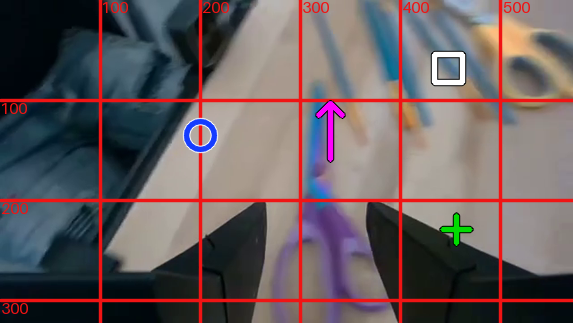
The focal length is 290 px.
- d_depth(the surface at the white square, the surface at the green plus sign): 5.4 centimetres
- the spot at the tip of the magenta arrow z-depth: 24.4 centimetres
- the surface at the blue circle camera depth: 24.8 centimetres
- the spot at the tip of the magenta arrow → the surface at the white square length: 10.6 centimetres
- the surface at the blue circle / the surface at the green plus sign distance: 20.7 centimetres
